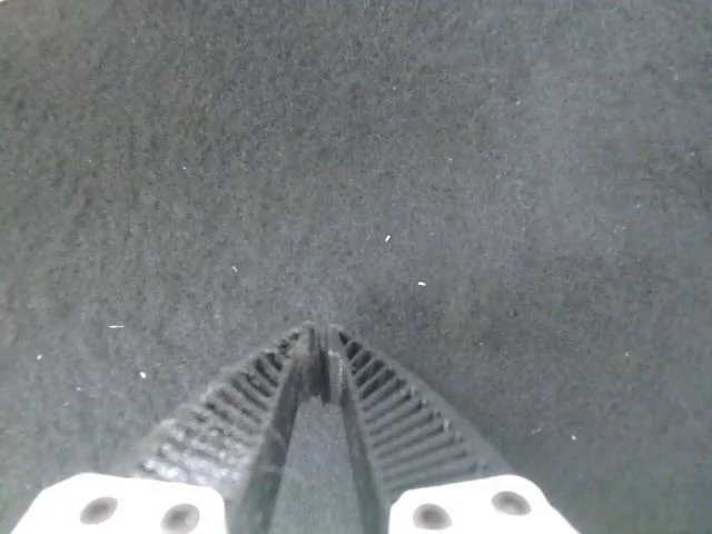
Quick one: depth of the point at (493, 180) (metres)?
Estimated at 0.154 m.
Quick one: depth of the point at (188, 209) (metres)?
Estimated at 0.155 m.
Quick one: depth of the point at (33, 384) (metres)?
Estimated at 0.153 m.
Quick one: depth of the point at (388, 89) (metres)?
Estimated at 0.156 m.
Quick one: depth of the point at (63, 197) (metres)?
Estimated at 0.157 m.
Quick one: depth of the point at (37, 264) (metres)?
Estimated at 0.156 m.
